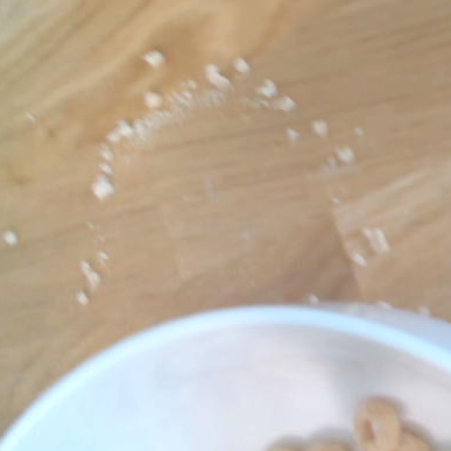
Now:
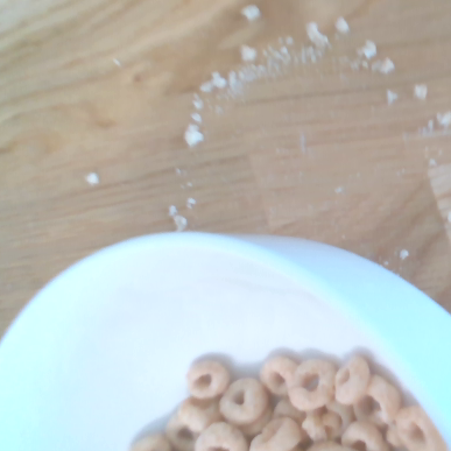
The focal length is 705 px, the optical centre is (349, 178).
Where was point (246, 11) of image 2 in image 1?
[148, 57]
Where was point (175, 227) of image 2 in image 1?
[89, 285]
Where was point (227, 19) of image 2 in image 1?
[133, 66]
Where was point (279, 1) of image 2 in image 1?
[181, 45]
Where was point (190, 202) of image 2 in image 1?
[103, 257]
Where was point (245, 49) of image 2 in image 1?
[149, 96]
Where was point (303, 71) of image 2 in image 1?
[207, 115]
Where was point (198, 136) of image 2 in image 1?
[108, 188]
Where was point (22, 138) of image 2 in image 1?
out of view
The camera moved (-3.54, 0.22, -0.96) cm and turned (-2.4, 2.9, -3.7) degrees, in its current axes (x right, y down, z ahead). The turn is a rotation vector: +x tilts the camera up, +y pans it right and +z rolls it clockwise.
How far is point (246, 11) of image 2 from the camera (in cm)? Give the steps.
In image 1: (148, 57)
Lens distortion: small
With the camera's turn undone = (148, 57) rotated by (2.4, -2.9, 3.7) degrees = (116, 10)
Disparity in x = 116 - 246 = -130 px
Pixels from centre = 116 - 349 = -233 px
Depth = (focal length * move right - pixels from centre * move ahead) / disparity = (705 * (-3.54) - (-233) * (-0.96)) / (-130) = (-2495.7 - 223.68) / (-130) = -2719.38 / (-130) = 20.9 cm
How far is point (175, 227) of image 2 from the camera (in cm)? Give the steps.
In image 1: (89, 285)
Lens distortion: small
With the camera's turn undone = (89, 285) rotated by (2.4, -2.9, 3.7) degrees = (44, 238)
Disparity in x = 44 - 175 = -131 px
Pixels from centre = 44 - 349 = -305 px
Depth = (focal length * move right - pixels from centre * move ahead) / disparity = (705 * (-3.54) - (-305) * (-0.96)) / (-131) = (-2495.7 - 292.8) / (-131) = -2788.5 / (-131) = 21.3 cm
